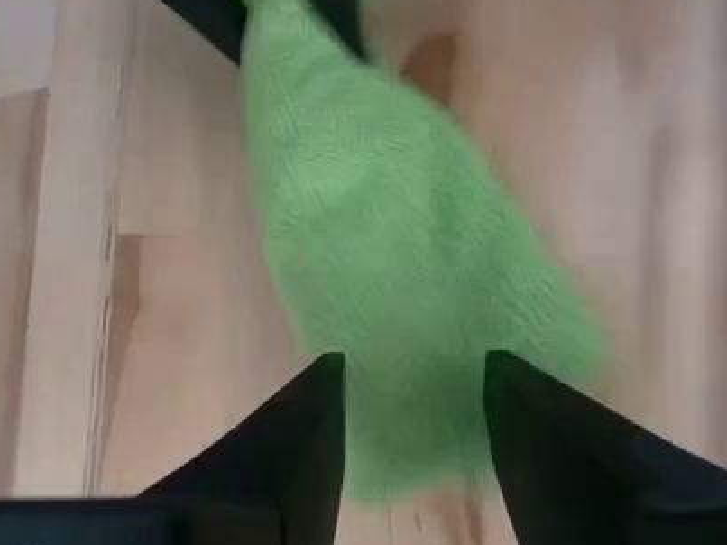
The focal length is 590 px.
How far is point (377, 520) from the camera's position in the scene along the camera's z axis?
14.0 centimetres

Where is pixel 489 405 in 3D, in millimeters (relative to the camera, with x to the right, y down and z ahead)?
(21, 23, 99)

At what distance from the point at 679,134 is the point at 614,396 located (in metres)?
0.06

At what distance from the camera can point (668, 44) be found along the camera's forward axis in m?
0.12

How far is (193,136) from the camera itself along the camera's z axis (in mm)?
178

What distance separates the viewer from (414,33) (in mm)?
148

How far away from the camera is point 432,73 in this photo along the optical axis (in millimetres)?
144

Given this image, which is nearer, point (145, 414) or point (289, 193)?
point (289, 193)

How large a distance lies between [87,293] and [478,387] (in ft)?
0.44

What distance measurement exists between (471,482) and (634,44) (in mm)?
101

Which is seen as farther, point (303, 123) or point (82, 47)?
point (82, 47)

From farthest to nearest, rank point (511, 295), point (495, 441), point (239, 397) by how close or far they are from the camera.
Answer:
point (239, 397), point (511, 295), point (495, 441)

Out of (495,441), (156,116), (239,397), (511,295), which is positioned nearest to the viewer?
(495,441)

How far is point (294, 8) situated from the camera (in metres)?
0.14

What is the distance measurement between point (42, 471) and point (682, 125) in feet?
0.70

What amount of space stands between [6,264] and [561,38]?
0.669 ft

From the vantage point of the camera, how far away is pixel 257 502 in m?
0.06

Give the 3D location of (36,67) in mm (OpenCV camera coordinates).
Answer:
(-124, -77, 218)

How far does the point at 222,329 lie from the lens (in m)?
0.17

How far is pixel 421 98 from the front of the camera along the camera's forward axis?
14.1cm

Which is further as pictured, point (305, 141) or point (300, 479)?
point (305, 141)

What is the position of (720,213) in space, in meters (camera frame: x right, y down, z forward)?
(0.070, -0.011, 0.114)
